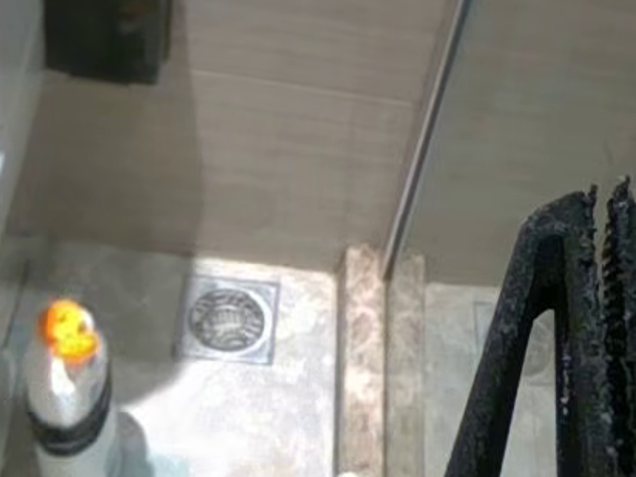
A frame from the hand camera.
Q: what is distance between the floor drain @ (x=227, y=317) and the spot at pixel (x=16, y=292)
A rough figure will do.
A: 21 centimeters
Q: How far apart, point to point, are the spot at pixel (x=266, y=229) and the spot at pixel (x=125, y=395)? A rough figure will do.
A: 22 centimeters
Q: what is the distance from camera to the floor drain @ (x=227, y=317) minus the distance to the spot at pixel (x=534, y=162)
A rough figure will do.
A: 14 centimeters
